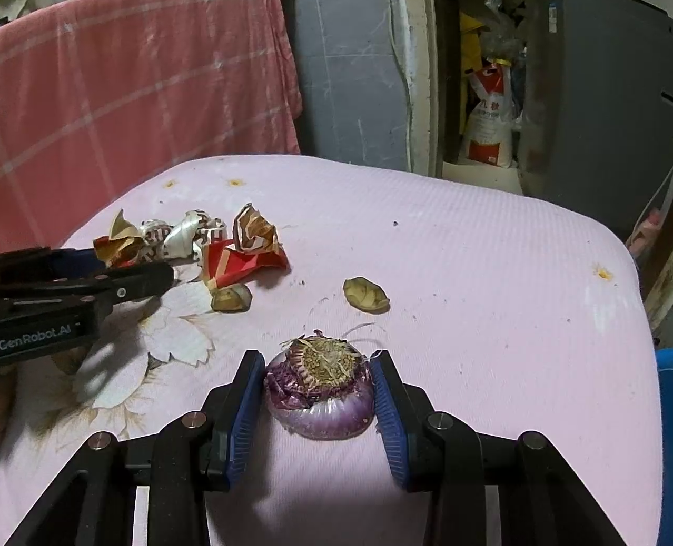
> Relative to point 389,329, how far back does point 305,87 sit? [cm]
by 45.5 centimeters
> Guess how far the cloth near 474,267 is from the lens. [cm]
Somewhere near 15.9 centimeters.
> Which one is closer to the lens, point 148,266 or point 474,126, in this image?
Pretty sure it's point 148,266.
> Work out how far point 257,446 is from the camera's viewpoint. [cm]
It's roughly 9.8 centimeters from the lens.
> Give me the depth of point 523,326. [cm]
12.6 centimeters or so.
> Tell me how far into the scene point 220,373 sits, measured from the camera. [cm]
12.1 centimeters or so.
